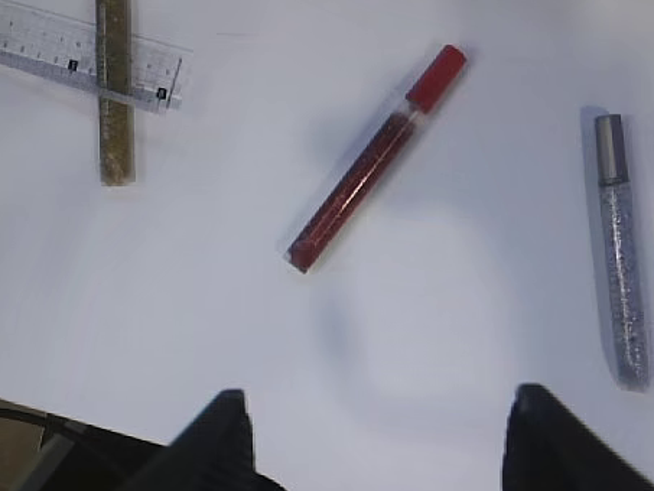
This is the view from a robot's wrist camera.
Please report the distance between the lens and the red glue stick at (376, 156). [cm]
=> 34.0 centimeters.
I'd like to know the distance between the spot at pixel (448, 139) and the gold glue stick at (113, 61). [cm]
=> 16.9 centimeters.
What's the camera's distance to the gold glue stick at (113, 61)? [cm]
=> 36.2 centimeters.
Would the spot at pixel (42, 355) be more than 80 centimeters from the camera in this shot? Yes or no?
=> No.
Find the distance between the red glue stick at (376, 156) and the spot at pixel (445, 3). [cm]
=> 8.3 centimeters.
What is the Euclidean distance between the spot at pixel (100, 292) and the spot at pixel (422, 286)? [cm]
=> 16.5 centimeters.
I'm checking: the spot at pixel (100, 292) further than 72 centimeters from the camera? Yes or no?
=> No.
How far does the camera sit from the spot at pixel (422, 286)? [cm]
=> 34.7 centimeters.
